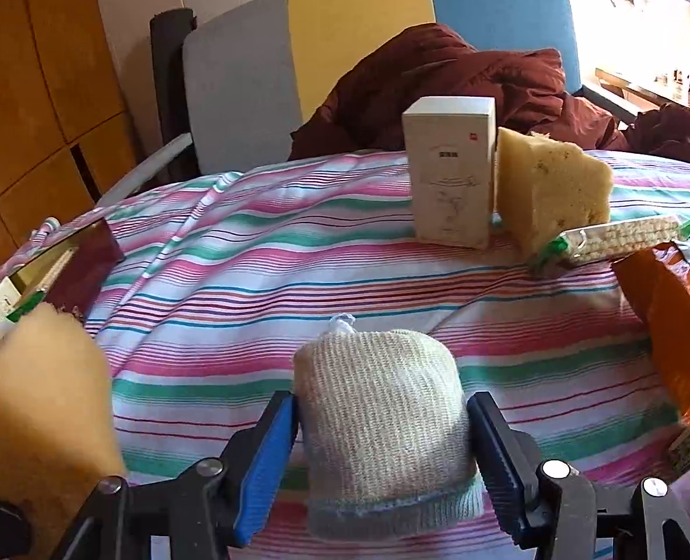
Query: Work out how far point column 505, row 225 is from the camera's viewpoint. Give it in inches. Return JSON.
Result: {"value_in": 9.4}
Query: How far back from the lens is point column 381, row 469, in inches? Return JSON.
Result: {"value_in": 3.6}
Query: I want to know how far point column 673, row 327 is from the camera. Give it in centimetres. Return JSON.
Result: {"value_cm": 10.6}
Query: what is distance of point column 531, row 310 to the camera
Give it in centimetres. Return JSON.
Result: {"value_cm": 18.3}
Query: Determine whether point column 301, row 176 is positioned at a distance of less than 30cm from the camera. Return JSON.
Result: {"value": false}
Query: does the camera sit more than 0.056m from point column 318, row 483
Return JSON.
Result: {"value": true}
